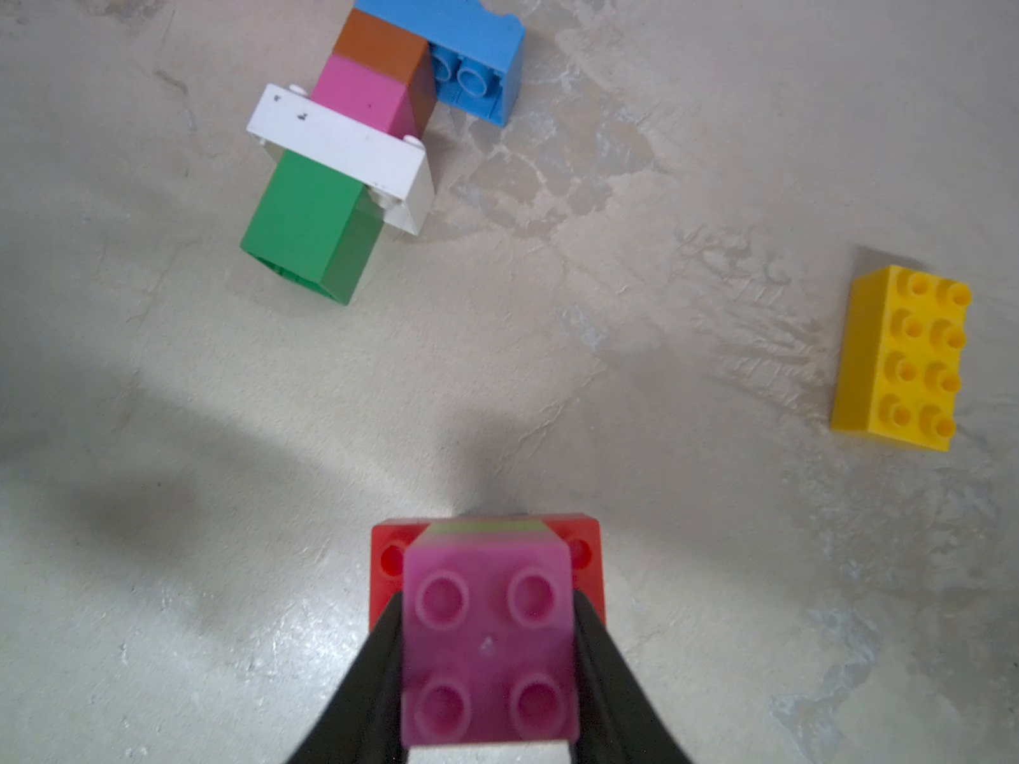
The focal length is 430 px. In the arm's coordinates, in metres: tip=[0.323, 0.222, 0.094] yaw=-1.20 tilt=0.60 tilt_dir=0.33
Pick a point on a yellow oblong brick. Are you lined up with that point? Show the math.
Yellow oblong brick: at (900, 358)
Where the gripper would land if lowered straight down: (493, 623)
Offset right in the picture ≈ 0.159 m
Offset up in the picture ≈ 0.067 m
Picture right, in the arm's axes = (cos(yaw), sin(yaw)) = (cos(-1.20), sin(-1.20)) = (0.362, -0.932)
Picture up, in the arm's axes = (-sin(yaw), cos(yaw)) = (0.932, 0.362)
Move = offset right × picture right + offset up × picture up = 0.159 × (0.362, -0.932) + 0.067 × (0.932, 0.362) = (0.120, -0.124) m
New position = tip + move = (0.323, 0.222) + (0.120, -0.124) = (0.443, 0.098) m
Length of the move = √(0.120² + (-0.124)²) = 0.173 m
Lined up (within 0.02 m)? 0.173 ≥ 0.02, so no
